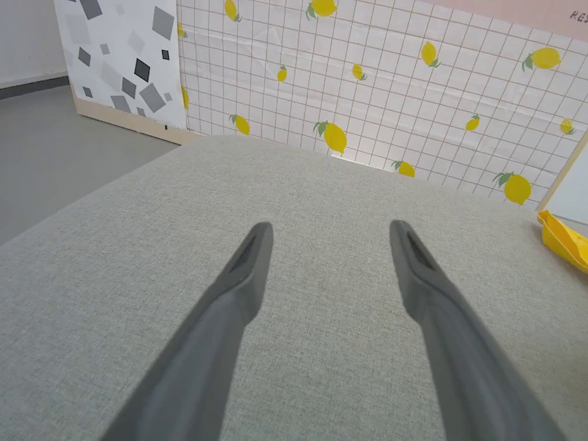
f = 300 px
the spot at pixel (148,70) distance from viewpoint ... 108.3 centimetres
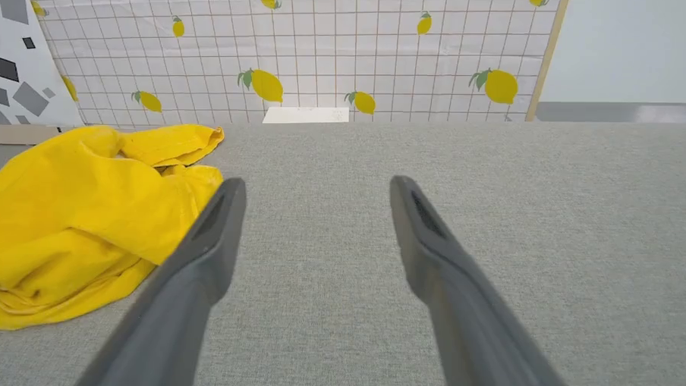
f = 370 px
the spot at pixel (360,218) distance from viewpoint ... 31.3 centimetres
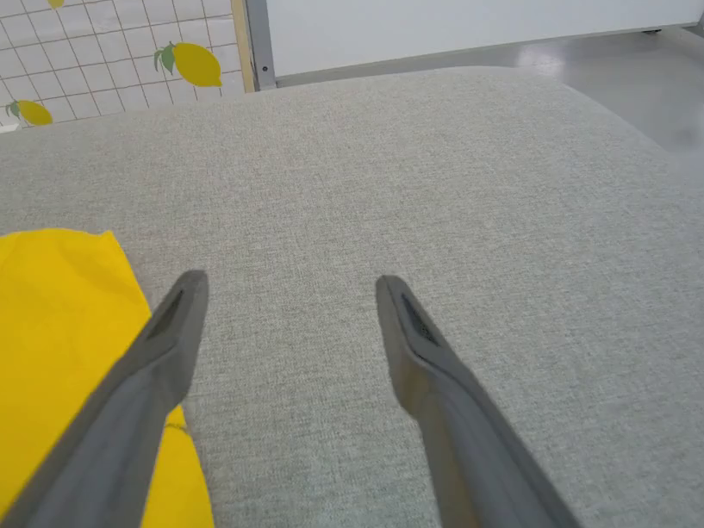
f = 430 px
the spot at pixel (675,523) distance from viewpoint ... 16.0 centimetres
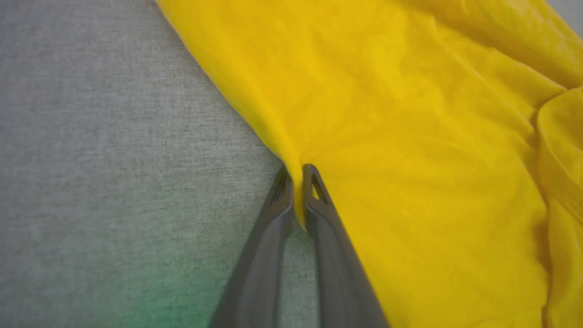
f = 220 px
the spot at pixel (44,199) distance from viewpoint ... 7.5 centimetres
